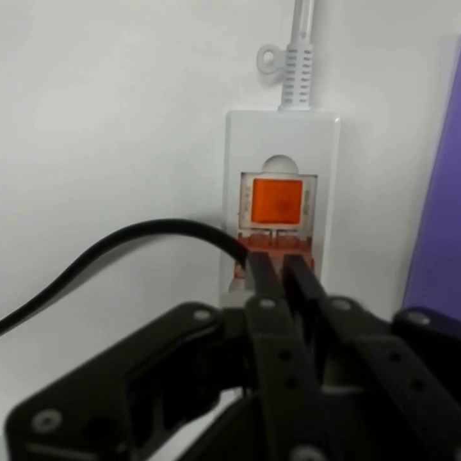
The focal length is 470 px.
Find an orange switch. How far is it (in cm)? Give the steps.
Location: (278, 193)
Opposite edges: (252, 200), (301, 202)
Span in pixels = sqrt((301 - 252)^2 + (202 - 200)^2) = 49 px
Real span ≈ 2.2 cm
Depth = focal length * real span / span in pixels = 470 * 2.2 / 49 = 21.1 cm
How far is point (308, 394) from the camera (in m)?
0.086
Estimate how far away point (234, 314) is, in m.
0.132
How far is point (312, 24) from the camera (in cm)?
22.3
